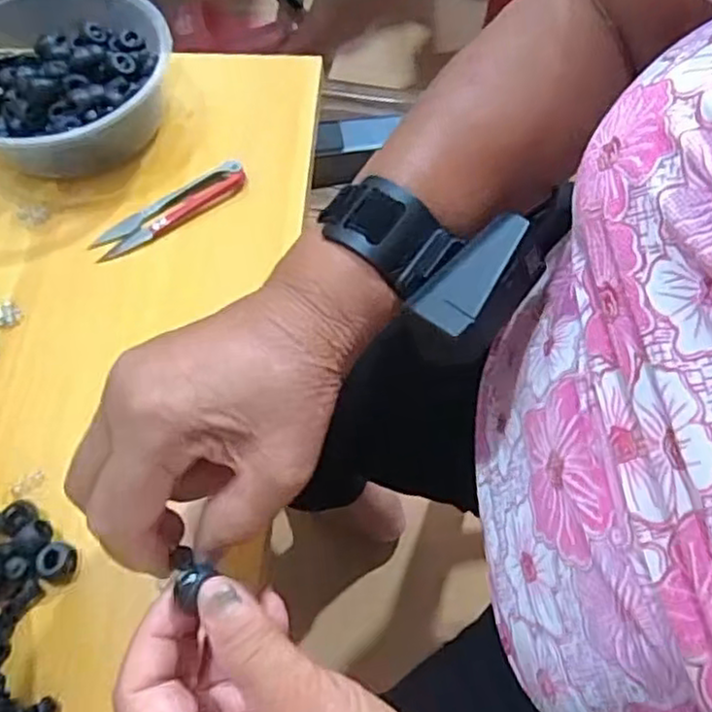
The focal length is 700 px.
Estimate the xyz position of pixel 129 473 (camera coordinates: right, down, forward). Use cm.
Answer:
(-7.7, 4.0, 25.6)

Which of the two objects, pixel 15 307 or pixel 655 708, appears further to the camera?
pixel 15 307

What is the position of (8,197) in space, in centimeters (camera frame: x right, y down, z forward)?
(-21.9, -10.3, 47.1)

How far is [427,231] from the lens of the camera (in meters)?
0.298

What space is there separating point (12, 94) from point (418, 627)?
2.118ft

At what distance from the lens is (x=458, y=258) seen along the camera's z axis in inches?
11.47

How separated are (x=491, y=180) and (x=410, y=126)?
0.045 m

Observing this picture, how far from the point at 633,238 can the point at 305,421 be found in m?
0.140

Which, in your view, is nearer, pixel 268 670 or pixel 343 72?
pixel 268 670

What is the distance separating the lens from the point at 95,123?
418mm

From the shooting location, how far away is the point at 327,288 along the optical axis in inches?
11.40

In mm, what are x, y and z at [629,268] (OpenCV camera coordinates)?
(85, -27, 207)

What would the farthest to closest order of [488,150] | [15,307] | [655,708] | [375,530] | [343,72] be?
[343,72], [375,530], [15,307], [488,150], [655,708]

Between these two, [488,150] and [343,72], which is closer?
[488,150]

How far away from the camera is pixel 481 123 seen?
0.987ft

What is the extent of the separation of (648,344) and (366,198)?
0.144 m

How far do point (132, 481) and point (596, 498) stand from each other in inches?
6.53

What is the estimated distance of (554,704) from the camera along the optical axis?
29.4cm

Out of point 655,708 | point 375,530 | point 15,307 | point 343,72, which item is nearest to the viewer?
point 655,708

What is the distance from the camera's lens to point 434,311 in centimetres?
27.5

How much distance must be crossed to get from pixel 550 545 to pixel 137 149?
0.374m

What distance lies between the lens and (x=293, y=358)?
28.2cm

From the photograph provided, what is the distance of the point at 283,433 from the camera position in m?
0.272
